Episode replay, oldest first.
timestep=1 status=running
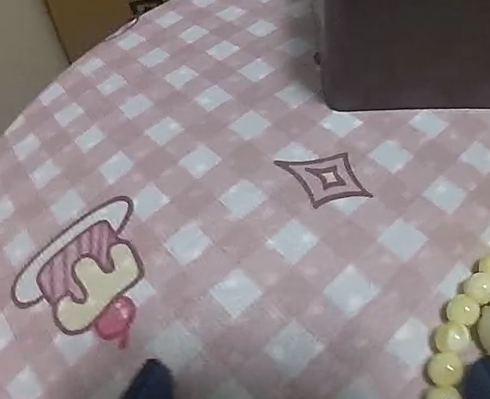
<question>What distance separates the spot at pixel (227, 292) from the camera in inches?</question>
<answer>Close to 5 inches.</answer>
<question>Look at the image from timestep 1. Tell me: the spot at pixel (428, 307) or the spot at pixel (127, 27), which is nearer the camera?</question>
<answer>The spot at pixel (428, 307) is nearer.</answer>
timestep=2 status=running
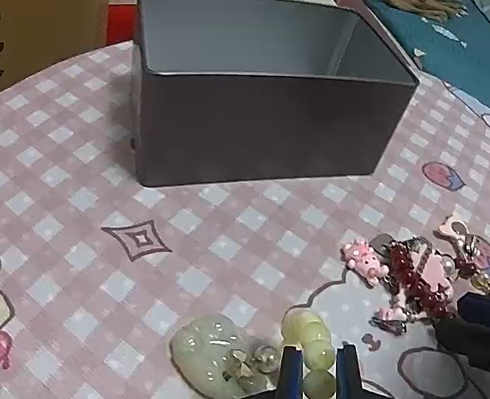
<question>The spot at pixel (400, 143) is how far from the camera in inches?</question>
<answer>Approximately 12 inches.</answer>
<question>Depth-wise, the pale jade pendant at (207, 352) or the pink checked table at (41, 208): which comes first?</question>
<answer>It looks like the pale jade pendant is nearer.</answer>
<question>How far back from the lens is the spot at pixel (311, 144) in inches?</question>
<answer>10 inches from the camera.</answer>
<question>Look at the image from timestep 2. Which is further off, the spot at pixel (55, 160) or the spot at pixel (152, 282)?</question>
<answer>the spot at pixel (55, 160)</answer>
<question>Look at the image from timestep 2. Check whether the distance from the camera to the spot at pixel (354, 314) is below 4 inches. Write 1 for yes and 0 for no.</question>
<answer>0</answer>
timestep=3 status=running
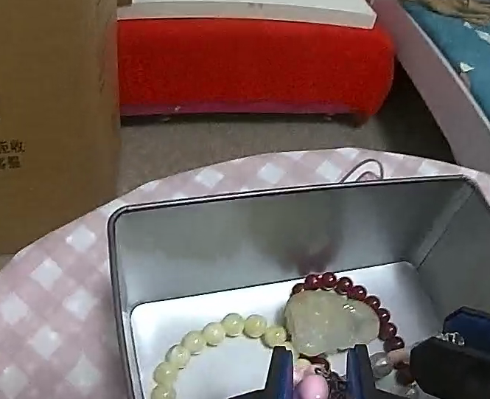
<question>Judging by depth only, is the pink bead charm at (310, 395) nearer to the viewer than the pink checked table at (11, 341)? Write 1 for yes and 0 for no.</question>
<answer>1</answer>
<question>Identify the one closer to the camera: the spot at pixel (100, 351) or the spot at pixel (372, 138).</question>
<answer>It looks like the spot at pixel (100, 351) is nearer.</answer>
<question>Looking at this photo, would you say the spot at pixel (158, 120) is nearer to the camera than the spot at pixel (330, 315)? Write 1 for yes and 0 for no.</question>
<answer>0</answer>
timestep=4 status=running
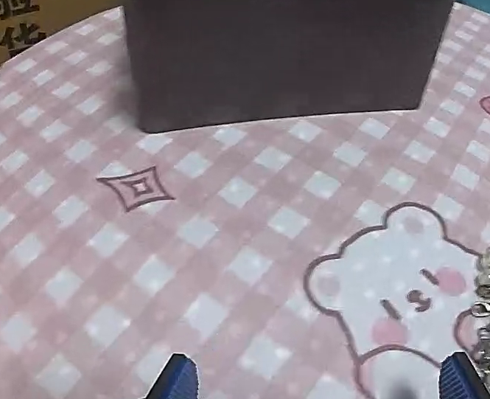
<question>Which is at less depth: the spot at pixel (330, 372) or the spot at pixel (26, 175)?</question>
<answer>Looks like the spot at pixel (330, 372).</answer>
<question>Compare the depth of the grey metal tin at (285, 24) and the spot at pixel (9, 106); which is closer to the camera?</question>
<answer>The grey metal tin at (285, 24), I think.</answer>
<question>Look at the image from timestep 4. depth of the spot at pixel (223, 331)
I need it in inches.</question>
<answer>It's roughly 6 inches from the lens.</answer>
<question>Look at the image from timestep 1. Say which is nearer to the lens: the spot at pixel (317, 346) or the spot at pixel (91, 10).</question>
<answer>The spot at pixel (317, 346) is nearer the lens.</answer>
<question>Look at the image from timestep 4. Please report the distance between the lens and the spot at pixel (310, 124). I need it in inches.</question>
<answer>Approximately 8 inches.</answer>
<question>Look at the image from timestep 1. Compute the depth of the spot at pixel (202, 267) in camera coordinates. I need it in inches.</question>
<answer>6 inches.</answer>
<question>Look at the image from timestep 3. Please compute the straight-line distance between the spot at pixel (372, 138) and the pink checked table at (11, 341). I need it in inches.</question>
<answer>The distance is about 54 inches.</answer>
